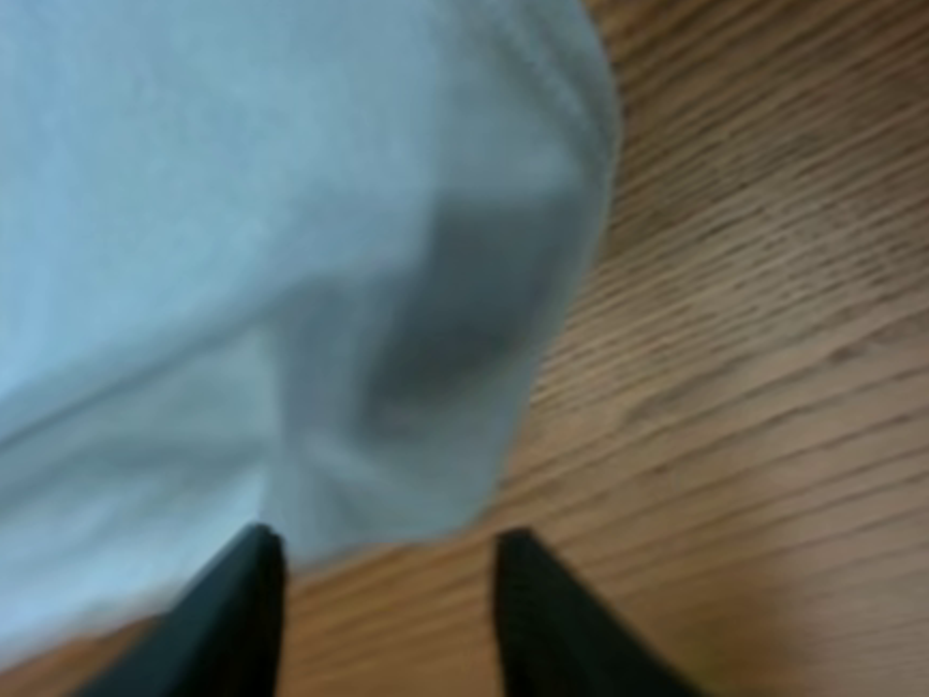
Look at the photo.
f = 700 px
lateral and vertical TCP move to the fabric at (x=157, y=179): Left by 0.05 m; up by 0.03 m
TCP advance needed to reach the fabric at (x=157, y=179): 0.09 m
